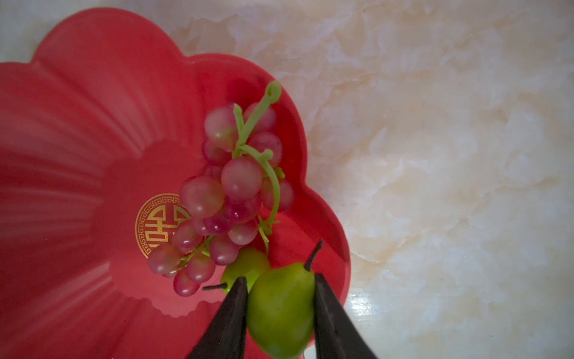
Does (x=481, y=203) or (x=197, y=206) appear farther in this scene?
(x=481, y=203)

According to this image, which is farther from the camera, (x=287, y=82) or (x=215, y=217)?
(x=287, y=82)

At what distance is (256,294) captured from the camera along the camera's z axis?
0.084 meters

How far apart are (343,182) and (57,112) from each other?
19.8 centimetres

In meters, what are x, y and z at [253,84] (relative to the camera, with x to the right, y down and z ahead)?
(-0.014, -0.042, 0.106)

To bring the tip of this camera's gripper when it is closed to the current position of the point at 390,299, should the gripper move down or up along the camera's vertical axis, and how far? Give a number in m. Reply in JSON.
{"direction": "down", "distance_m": 0.045}

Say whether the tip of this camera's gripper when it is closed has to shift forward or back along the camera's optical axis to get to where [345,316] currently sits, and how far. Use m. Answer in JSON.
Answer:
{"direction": "back", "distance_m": 0.027}

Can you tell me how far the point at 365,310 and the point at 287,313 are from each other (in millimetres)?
118

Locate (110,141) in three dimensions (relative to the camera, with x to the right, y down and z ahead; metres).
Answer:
(-0.126, -0.021, 0.151)

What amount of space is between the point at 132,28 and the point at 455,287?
0.267 metres

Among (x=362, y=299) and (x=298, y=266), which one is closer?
(x=298, y=266)

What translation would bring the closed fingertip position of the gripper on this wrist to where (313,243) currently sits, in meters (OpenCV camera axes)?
(0.022, -0.010, 0.025)

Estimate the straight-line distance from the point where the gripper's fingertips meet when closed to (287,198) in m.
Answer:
0.039

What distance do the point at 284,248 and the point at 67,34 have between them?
0.551 feet

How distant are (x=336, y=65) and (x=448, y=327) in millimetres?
207

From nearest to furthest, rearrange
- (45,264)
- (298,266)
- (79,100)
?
(298,266)
(79,100)
(45,264)

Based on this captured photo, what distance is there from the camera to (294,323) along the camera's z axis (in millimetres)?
77

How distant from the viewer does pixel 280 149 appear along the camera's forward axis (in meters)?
0.096

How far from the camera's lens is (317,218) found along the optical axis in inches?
4.38

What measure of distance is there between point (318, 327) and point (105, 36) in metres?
0.168

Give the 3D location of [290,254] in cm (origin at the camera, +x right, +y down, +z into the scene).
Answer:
(0.7, 5.3, 13.5)

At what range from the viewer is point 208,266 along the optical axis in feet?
0.431

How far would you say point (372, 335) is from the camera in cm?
16.2

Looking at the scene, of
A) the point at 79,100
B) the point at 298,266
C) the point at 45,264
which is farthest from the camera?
the point at 45,264

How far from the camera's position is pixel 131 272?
169mm

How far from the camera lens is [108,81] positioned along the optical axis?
12.4 cm

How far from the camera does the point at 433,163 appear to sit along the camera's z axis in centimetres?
14.8
